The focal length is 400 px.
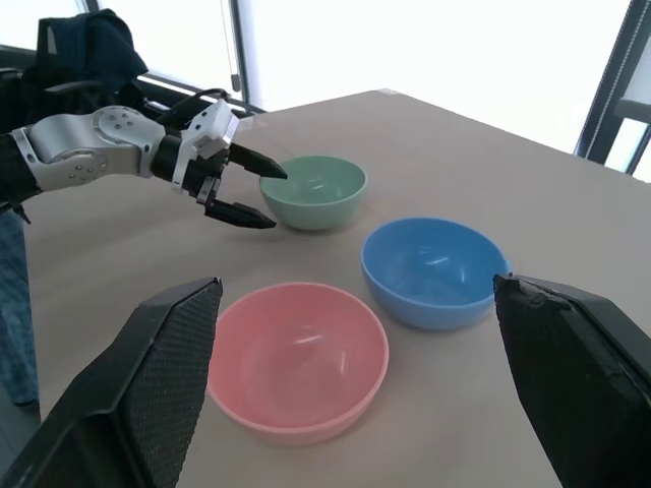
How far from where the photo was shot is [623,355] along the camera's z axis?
0.204 ft

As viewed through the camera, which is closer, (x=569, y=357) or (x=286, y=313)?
(x=569, y=357)

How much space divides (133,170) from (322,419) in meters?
0.304

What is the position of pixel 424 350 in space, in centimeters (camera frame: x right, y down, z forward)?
(9.2, 9.2, 34.4)

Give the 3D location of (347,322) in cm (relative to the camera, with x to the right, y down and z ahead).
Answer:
(2.4, 6.7, 33.7)

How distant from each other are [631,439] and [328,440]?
254 mm

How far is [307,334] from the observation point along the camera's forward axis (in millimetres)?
350

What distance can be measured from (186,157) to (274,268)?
5.69 inches

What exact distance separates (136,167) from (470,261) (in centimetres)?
35.8

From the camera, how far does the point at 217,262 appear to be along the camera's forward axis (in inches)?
17.15

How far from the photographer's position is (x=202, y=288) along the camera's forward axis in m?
0.089

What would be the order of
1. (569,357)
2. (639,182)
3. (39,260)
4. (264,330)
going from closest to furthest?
(569,357) → (264,330) → (39,260) → (639,182)

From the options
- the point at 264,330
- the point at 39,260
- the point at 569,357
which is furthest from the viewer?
the point at 39,260

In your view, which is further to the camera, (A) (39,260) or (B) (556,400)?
(A) (39,260)

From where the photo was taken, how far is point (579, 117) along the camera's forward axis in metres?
0.846

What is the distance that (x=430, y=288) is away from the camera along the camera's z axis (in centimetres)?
40.0

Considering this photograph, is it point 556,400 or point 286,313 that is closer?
point 556,400

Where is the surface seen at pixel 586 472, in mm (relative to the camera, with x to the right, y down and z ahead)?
(45, 38, 66)

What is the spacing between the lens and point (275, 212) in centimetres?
47.7

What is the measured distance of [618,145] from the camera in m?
0.816

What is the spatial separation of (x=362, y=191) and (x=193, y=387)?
40.3cm

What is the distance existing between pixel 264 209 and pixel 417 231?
0.674 ft

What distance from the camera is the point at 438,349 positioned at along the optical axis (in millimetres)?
345
